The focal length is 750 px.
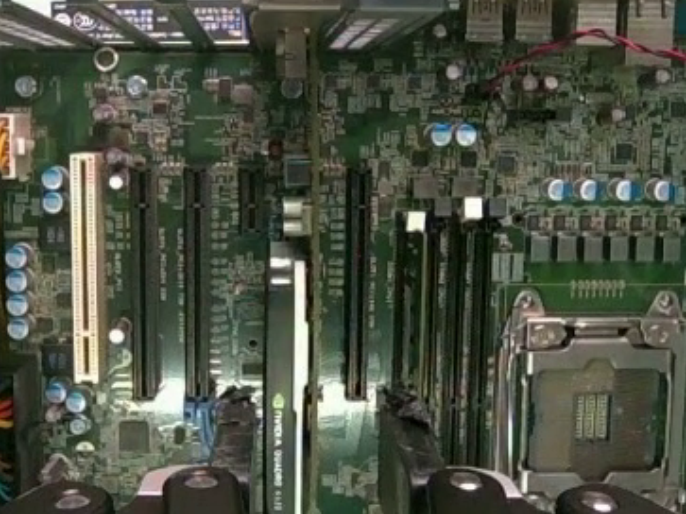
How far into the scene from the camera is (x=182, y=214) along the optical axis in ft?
0.924

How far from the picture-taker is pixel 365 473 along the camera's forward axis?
30.7 centimetres

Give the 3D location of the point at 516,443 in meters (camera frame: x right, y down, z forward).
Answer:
(0.068, 0.073, 0.309)

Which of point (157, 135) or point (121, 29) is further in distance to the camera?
point (157, 135)

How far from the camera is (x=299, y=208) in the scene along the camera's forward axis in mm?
227

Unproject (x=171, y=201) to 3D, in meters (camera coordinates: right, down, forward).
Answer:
(-0.066, -0.021, 0.280)

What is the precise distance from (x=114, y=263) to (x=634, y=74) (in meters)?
0.212

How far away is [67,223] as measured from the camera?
10.74 inches

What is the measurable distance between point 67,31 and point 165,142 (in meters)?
0.064

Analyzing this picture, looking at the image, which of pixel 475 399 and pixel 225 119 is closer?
pixel 225 119

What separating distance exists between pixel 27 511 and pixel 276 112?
203mm

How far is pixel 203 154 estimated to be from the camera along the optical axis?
27.9 cm

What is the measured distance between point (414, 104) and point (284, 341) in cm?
11.6

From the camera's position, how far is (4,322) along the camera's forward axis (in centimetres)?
28.1

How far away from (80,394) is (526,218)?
185mm

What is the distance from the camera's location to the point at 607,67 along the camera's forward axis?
288 millimetres

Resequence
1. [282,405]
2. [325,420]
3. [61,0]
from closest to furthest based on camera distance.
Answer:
[61,0] → [282,405] → [325,420]

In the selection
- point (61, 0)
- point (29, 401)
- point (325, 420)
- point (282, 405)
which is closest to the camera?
point (61, 0)

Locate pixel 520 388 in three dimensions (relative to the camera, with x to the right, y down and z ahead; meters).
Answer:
(0.069, 0.051, 0.304)

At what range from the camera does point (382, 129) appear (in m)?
0.284

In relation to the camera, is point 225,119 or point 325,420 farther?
point 325,420

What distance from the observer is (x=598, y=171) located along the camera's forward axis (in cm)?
29.5

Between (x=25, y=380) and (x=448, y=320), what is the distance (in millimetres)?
162
